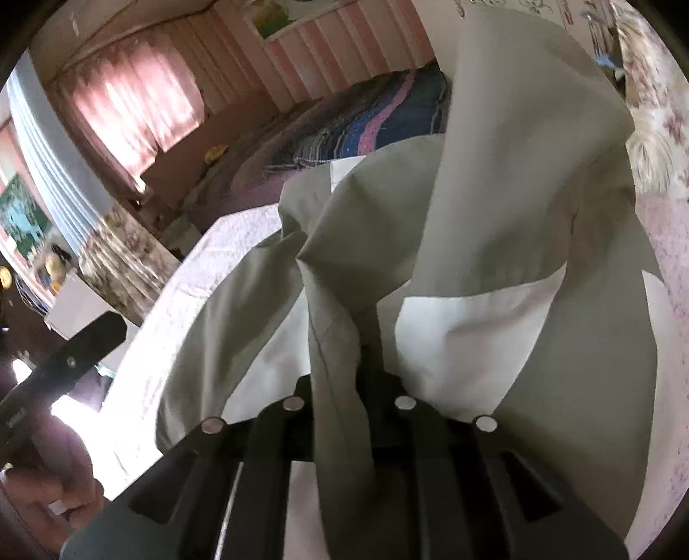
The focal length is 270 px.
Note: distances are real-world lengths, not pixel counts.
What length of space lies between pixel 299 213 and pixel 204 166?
8.606ft

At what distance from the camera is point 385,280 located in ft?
0.51

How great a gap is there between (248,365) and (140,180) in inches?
100.36

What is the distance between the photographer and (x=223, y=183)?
5.381 ft

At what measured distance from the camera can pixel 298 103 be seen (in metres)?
2.74

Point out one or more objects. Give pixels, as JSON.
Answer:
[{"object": "garment", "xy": [495, 207]}]

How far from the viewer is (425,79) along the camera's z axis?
4.769 feet

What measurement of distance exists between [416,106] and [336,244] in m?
1.31

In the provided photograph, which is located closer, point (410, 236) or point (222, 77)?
point (410, 236)

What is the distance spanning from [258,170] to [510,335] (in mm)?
1602

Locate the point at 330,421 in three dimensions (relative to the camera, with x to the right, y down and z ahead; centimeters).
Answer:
(-0.5, 4.2, 7.3)

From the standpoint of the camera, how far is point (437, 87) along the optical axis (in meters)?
1.23

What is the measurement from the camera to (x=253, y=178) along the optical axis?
1418mm

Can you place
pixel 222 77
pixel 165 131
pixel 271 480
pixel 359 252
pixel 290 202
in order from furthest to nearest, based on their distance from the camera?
pixel 222 77, pixel 165 131, pixel 290 202, pixel 359 252, pixel 271 480

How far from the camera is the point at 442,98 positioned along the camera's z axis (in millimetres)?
1156

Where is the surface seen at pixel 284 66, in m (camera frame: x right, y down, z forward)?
(-0.724, -2.582, 2.323)

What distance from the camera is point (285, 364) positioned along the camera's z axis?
15.8cm

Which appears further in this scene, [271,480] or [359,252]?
[359,252]
